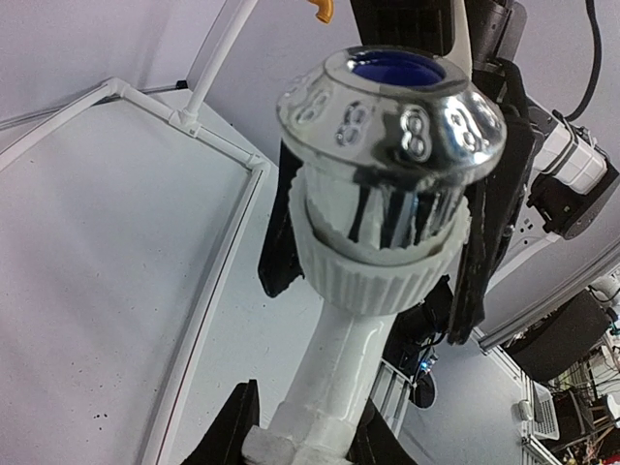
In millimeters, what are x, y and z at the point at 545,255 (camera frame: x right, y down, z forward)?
(544, 64, 595)

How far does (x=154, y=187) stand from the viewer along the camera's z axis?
0.510 meters

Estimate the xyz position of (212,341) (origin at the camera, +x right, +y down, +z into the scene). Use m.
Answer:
(-0.116, 0.149, 0.400)

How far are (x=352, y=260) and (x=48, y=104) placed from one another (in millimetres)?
705

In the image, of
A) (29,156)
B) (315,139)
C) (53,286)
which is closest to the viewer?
(315,139)

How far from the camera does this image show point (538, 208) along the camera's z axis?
0.380 meters

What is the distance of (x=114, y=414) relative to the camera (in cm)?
27.3

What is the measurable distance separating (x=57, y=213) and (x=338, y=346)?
463 millimetres

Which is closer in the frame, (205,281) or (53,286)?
(53,286)

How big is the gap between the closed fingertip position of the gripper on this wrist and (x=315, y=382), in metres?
0.026

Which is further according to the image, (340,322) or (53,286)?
(53,286)

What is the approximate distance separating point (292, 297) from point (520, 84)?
0.440 metres

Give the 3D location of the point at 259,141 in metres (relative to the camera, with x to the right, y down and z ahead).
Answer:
(-0.107, -0.213, 0.810)

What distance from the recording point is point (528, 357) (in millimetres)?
1082

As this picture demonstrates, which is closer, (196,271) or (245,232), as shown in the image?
(196,271)

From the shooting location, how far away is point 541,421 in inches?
31.97

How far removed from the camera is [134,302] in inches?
14.59

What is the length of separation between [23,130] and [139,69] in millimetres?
322

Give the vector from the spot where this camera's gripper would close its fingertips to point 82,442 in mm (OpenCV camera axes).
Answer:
(-222, 167, 139)

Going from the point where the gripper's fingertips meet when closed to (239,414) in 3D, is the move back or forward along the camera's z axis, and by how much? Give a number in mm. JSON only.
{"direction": "back", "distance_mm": 18}

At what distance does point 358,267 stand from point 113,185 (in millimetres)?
507

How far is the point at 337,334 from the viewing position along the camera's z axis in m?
0.076

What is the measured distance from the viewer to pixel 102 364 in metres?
0.299

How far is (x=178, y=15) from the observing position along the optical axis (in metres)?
0.601

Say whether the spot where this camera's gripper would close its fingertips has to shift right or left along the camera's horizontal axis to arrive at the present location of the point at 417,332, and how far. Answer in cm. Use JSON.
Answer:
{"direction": "right", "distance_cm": 21.4}

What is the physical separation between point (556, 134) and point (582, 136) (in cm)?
7.6

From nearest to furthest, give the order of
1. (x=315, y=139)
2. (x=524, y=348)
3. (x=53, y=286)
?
(x=315, y=139), (x=53, y=286), (x=524, y=348)
